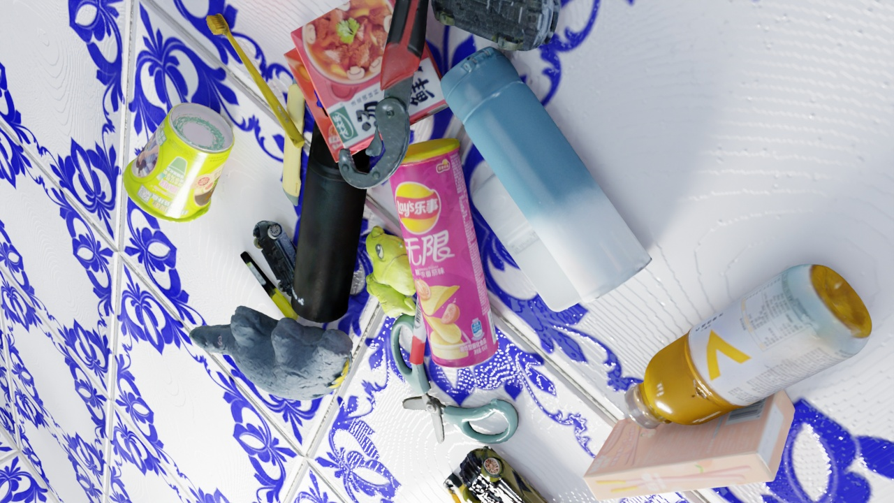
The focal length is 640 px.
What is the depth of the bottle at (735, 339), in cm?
47.6
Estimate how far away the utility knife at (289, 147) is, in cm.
71.0
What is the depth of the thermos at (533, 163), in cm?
51.8
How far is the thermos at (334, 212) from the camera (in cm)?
70.4
